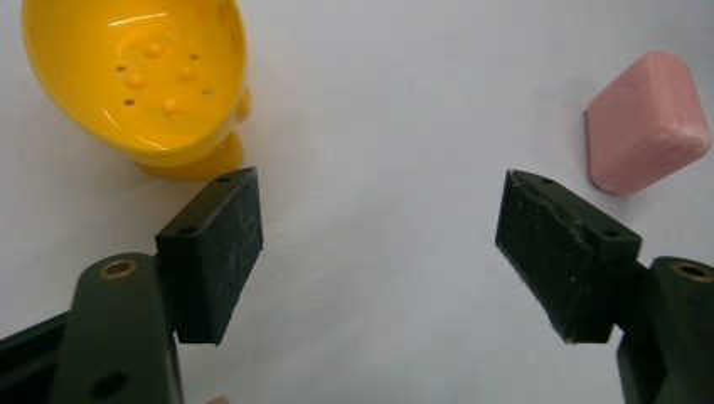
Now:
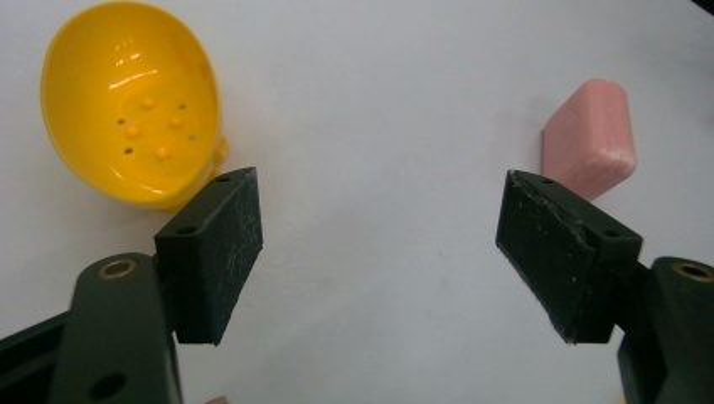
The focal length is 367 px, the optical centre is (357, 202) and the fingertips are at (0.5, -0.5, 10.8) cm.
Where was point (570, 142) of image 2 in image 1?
[630, 119]
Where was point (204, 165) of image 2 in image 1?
[219, 124]
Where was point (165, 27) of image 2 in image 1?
out of view
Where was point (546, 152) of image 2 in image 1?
[593, 133]
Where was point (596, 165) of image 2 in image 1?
[667, 142]
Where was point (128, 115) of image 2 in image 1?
[130, 61]
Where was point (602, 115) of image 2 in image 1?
[668, 88]
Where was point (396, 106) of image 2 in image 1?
[428, 80]
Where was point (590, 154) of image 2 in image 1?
[658, 129]
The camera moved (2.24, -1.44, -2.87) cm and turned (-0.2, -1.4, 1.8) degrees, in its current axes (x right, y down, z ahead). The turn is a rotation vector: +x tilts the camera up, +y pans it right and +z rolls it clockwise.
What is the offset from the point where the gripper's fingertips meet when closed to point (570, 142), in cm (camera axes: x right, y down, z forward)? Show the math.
Same point in image 1: (630, 119)
Lens distortion: small
Corrected for the turn = (630, 119) rotated by (0.2, 1.4, -1.8) degrees = (642, 107)
Parallax in x = 642 - 570 = 72 px
Pixels from centre = 642 - 357 = 285 px
Depth = (focal length × move right - pixels from centre × move ahead) / parallax = (367 × 2.24 - 285 × (-2.87)) / 72 = (822.08 - (-817.95)) / 72 = 1640.03 / 72 = 22.8 cm
Right of the camera ≈ 13.4 cm
Down from the camera ≈ -3.8 cm
From the fingertips = (right, down, depth) - fingertips = (13.4, -3.8, 22.8) - (0.5, -0.5, 10.8) = (12.9, -3.3, 12.0) cm
Would closing now pinch that exact spot? no
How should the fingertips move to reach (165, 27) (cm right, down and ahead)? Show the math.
Same point in image 1: out of view, so can't triangulate
Depth ≈ 19.8 cm
Right of the camera = (x - centre x) × depth / focal length = (165 - 357) × 19.8 / 367 = -10.4 cm
Down from the camera = (y - centre y) × depth / focal length = (27 - 202) × 19.8 / 367 = -9.4 cm
From the fingertips = (right, down, depth) - fingertips = (-10.4, -9.4, 19.8) - (0.5, -0.5, 10.8) = (-10.9, -8.9, 9.0) cm
Would closing now pinch that exact spot? no
